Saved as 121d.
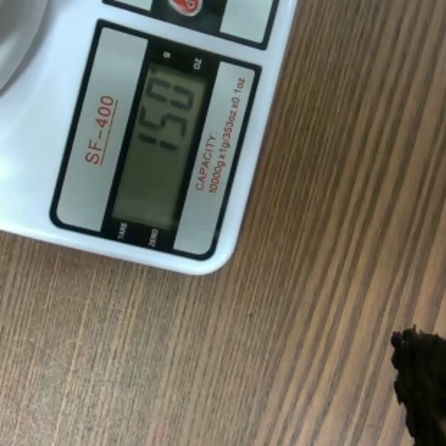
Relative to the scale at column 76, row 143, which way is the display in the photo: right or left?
Right
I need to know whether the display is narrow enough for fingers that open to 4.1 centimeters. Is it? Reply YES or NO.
YES
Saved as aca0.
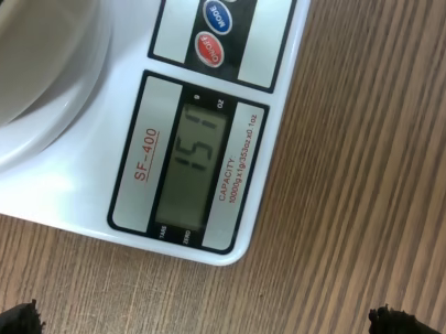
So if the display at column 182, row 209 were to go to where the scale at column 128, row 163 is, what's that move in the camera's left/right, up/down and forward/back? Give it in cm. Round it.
Left by 2 centimeters, up by 2 centimeters, back by 0 centimeters
